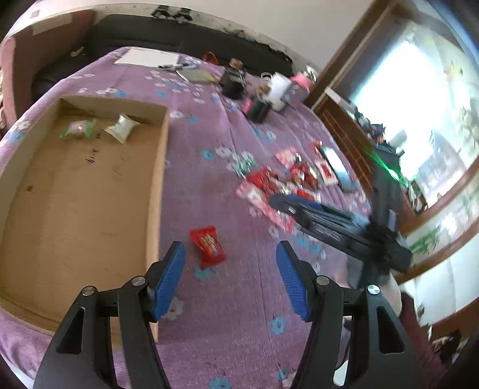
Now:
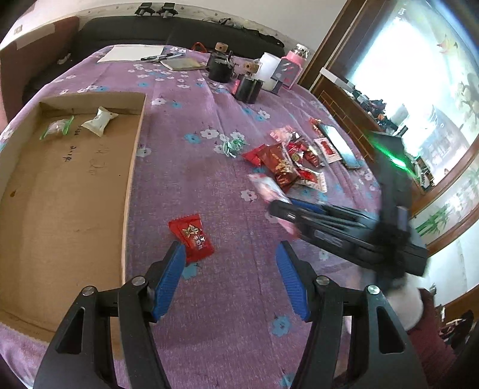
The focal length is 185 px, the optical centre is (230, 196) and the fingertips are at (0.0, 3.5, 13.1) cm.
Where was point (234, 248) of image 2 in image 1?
[242, 256]
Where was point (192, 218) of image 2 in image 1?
[209, 229]
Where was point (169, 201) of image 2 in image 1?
[188, 212]
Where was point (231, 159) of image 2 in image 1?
[242, 178]
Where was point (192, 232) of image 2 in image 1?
[209, 241]
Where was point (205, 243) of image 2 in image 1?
[220, 251]
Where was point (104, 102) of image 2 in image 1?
[126, 109]
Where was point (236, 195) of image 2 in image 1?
[245, 211]
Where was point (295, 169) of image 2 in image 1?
[296, 190]
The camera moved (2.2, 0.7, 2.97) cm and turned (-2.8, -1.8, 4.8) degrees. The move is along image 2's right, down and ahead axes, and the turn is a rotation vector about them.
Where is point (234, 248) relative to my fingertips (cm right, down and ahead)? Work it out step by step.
Match in image 1: (242, 256)
Lens distortion: small
With the camera's turn undone = (242, 256) rotated by (2.8, 1.8, -4.8) degrees = (252, 245)
Parallax in x = 252 - 234 = 18 px
Pixels from centre = 252 - 230 = 22 px
Depth = (focal length * move right - pixels from centre * move ahead) / parallax = (185 * 2.2 - 22 * 2.97) / 18 = (407 - 65.34) / 18 = 341.66 / 18 = 19.0 cm
Right of the camera ~ 0.4 cm
Down from the camera ~ 5.5 cm
From the fingertips = (right, down, depth) - fingertips = (0.4, 5.5, 19.0) - (0.0, 3.5, 13.1) = (0.4, 2.0, 5.9) cm
Would the fingertips close on that exact spot? no
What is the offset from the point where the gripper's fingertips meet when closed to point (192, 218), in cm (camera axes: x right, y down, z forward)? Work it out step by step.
Match in image 1: (209, 229)
Lens distortion: small
With the camera's turn undone = (209, 229) rotated by (2.8, 1.8, -4.8) degrees = (217, 221)
Parallax in x = 217 - 192 = 25 px
Pixels from centre = 217 - 230 = -13 px
Depth = (focal length * move right - pixels from centre * move ahead) / parallax = (185 * 2.2 - (-13) * 2.97) / 25 = (407 - (-38.61)) / 25 = 445.61 / 25 = 17.8 cm
Right of the camera = (x - centre x) * depth / focal length = (192 - 230) * 17.8 / 185 = -3.7 cm
Down from the camera = (y - centre y) * depth / focal length = (218 - 196) * 17.8 / 185 = 2.1 cm
From the fingertips = (right, down, depth) - fingertips = (-3.7, 2.1, 17.8) - (0.0, 3.5, 13.1) = (-3.7, -1.4, 4.7) cm
Would the fingertips close on that exact spot? no
